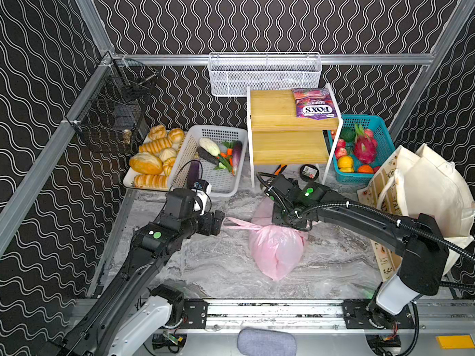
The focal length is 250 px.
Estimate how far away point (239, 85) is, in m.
0.898
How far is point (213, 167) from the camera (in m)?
1.094
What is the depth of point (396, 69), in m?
1.005
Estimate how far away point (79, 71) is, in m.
0.797
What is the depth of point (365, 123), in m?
1.185
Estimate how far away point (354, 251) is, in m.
0.886
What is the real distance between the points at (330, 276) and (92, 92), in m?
0.967
